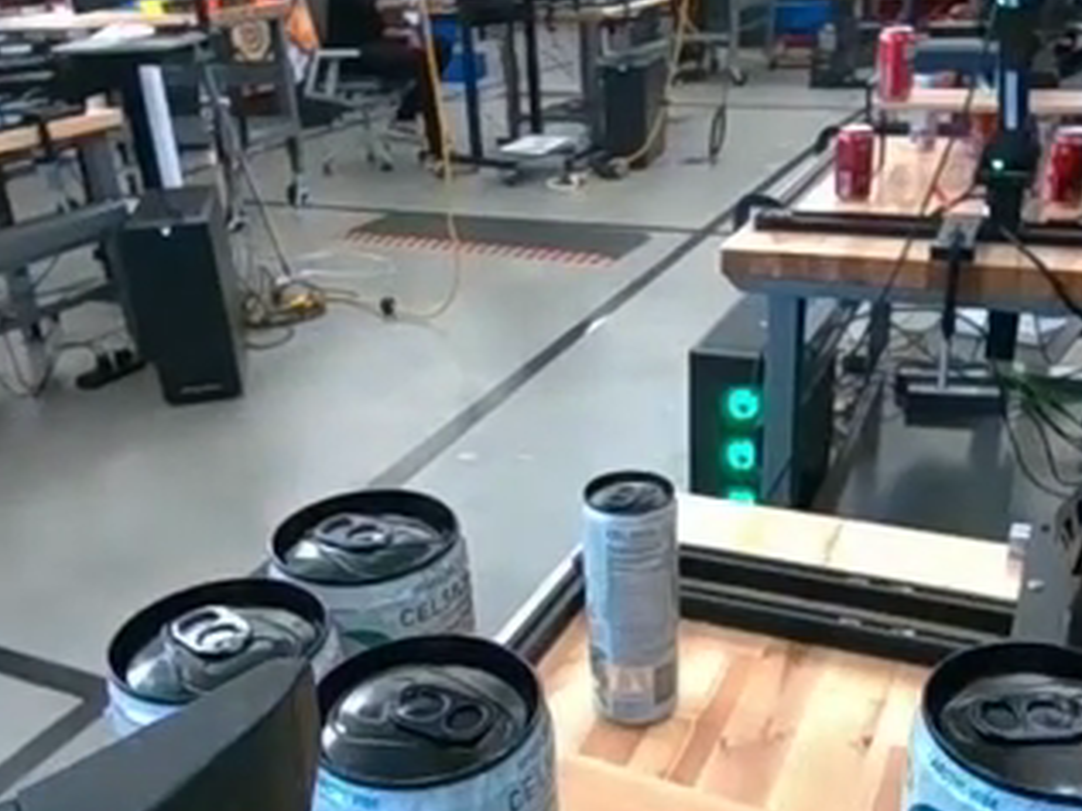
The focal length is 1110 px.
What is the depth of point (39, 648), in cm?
237.8
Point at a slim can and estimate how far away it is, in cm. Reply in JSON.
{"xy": [224, 627], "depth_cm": 28.1}
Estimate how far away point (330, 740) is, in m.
0.241
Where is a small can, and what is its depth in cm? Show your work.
Location: (635, 610)
Edge pixels: (631, 473), (631, 723)
Span in the image = 723 − 473 = 250 px
Physical span ≈ 16.2 cm
Depth = focal length × physical span ÷ span in the image = 1110 × 16.2 ÷ 250 = 71.9 cm
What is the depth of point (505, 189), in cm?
582.4
